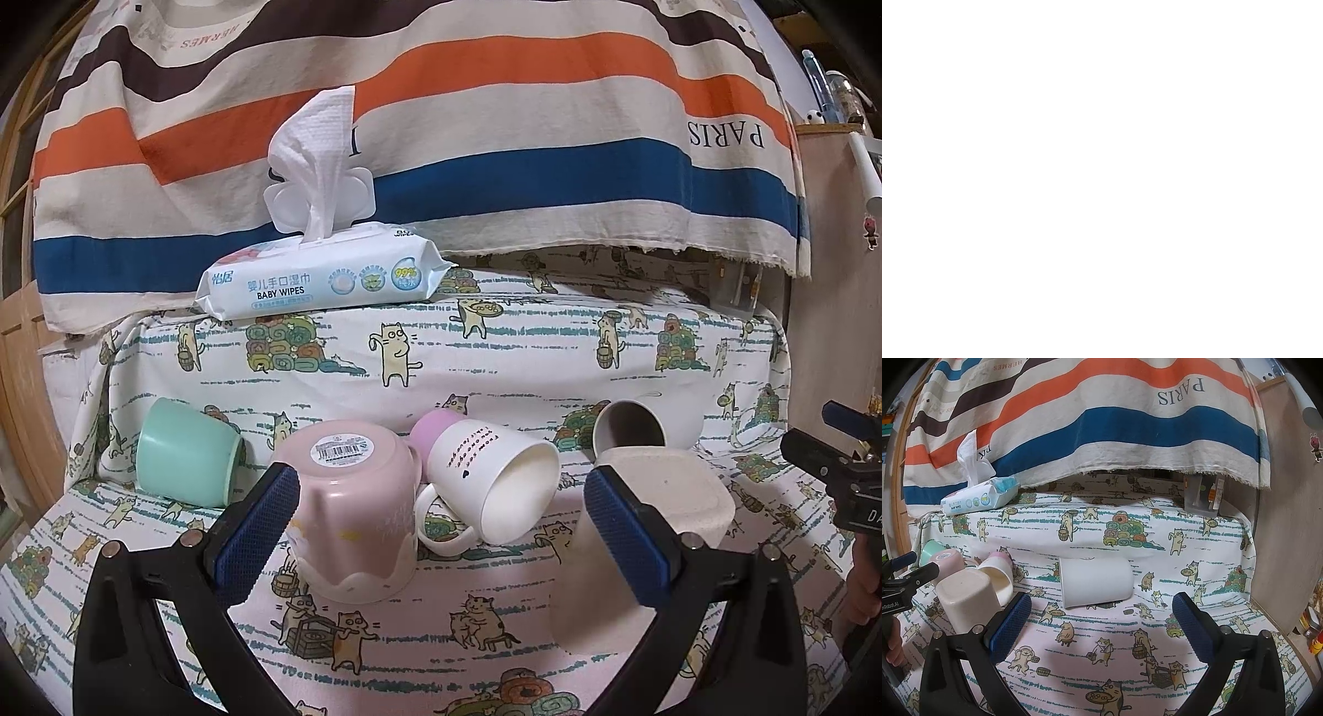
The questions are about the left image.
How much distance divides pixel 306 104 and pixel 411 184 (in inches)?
5.41

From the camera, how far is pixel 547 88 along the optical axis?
245mm

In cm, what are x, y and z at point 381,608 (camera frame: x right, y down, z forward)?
(-3.5, 14.4, 16.2)

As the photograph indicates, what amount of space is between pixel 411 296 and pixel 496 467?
15.1cm

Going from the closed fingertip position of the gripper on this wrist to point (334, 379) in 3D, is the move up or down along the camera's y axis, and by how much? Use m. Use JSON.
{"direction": "up", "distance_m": 0.025}

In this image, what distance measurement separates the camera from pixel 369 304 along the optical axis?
0.270 metres

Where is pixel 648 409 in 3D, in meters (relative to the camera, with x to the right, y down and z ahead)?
(0.173, 0.034, 0.242)

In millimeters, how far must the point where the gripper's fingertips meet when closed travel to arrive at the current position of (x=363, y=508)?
50

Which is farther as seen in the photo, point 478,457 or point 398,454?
point 478,457

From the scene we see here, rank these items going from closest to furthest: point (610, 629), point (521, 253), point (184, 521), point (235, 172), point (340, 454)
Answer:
point (610, 629), point (340, 454), point (184, 521), point (235, 172), point (521, 253)

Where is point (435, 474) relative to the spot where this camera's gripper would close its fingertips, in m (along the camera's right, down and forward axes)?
(-0.002, 0.042, 0.104)

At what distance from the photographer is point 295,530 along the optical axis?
0.148 m

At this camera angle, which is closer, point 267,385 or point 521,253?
point 267,385

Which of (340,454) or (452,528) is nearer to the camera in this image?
(340,454)

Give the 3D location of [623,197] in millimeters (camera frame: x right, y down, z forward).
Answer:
(175, -162, 257)

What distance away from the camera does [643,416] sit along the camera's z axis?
304mm

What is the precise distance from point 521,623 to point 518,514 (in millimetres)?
94

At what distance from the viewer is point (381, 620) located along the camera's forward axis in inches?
6.08

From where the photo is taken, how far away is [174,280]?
27.7cm

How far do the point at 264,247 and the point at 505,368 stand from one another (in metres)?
0.247

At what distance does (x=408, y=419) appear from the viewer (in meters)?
0.287

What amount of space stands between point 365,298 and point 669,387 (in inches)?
12.25

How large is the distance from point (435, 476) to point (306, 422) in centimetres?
12.5

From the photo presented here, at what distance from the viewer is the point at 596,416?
32.4 centimetres

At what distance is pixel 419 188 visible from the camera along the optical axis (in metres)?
0.309

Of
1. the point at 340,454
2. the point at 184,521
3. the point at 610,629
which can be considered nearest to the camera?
the point at 610,629

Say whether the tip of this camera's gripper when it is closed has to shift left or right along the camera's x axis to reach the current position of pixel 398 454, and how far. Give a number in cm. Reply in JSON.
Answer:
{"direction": "left", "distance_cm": 2.1}
